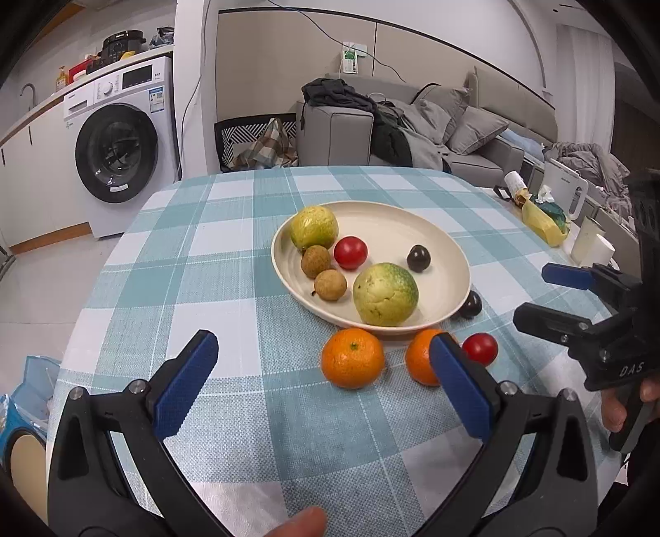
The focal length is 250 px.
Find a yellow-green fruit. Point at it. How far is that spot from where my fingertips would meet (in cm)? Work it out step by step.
Where the fingertips would meet: at (322, 325), depth ≈ 13.1 cm
Yellow-green fruit: at (386, 293), depth ≈ 16.6 cm
Ahead = object depth - fingertip depth = 16.6 - 13.1 = 3.5 cm
Right of the fingertips ≈ 4.3 cm
Down from the fingertips ≈ -1.2 cm
Total distance = √(ahead² + right² + down²) = √(3.5² + 4.3² + (-1.2)²) = 5.7 cm
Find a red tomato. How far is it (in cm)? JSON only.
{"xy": [479, 347], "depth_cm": 15.3}
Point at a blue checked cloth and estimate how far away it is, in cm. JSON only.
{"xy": [269, 443], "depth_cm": 12.2}
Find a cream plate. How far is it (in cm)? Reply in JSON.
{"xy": [390, 230], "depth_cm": 30.6}
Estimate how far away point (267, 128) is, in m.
1.406
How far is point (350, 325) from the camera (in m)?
0.167
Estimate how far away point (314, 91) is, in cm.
93.8
